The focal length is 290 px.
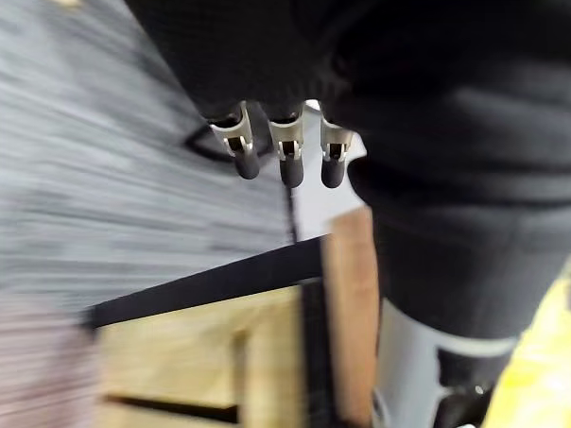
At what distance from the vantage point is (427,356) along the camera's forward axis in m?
0.073

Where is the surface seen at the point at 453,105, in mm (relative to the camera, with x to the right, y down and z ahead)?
(27, -18, 47)

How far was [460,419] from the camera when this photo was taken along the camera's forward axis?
0.079 meters

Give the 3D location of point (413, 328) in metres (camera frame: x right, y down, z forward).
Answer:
(0.034, 0.031, 0.074)

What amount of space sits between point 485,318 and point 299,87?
0.071 m

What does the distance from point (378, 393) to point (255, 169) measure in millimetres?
122

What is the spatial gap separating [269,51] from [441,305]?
2.78 inches

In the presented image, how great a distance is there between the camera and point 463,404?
7.6cm

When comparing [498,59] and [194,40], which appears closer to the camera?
[498,59]

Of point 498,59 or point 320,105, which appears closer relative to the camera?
point 498,59

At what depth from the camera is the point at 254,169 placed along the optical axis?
164 millimetres

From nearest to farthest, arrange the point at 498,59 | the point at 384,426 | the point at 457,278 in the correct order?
the point at 498,59 → the point at 457,278 → the point at 384,426

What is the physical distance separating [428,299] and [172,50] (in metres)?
0.086

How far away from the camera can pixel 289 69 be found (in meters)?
0.066

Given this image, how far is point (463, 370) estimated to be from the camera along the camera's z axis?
0.071 meters

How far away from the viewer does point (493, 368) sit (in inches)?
2.73

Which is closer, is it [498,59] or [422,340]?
[498,59]

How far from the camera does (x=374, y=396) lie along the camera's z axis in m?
0.093

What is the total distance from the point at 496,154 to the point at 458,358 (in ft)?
0.174

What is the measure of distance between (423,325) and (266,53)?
7.6cm

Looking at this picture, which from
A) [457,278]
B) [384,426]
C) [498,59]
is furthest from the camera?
[384,426]

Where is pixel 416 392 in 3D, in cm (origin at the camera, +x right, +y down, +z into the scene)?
(3.8, 5.1, 7.8)

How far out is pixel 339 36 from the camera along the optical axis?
0.053 metres
